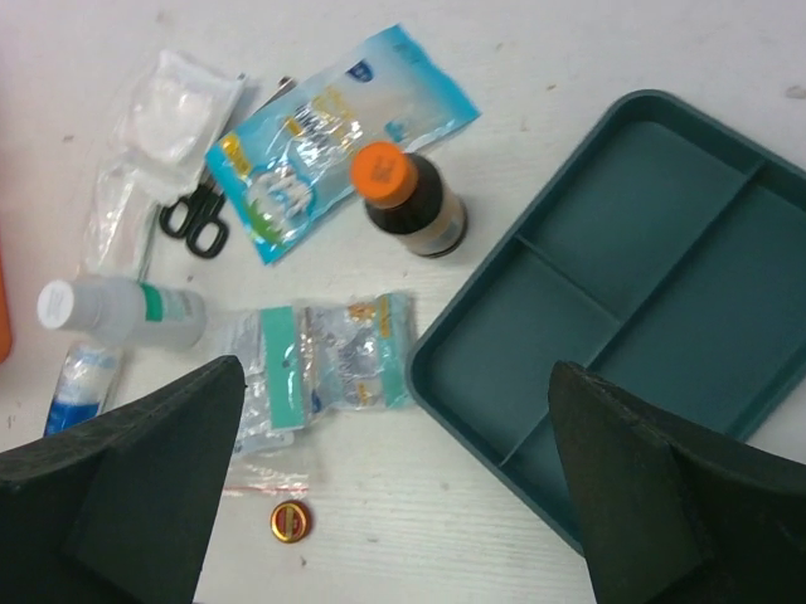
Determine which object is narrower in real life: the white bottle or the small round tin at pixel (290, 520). The small round tin
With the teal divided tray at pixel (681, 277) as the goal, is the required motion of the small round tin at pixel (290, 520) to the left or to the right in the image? Right
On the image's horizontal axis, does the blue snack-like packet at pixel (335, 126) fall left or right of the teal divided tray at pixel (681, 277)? Left
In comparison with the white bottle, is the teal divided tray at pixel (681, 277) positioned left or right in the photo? Right
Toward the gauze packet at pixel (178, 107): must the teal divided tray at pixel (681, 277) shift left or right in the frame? Left
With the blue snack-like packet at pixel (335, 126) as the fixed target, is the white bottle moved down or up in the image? Up
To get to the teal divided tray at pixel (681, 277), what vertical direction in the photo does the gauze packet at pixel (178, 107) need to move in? Down
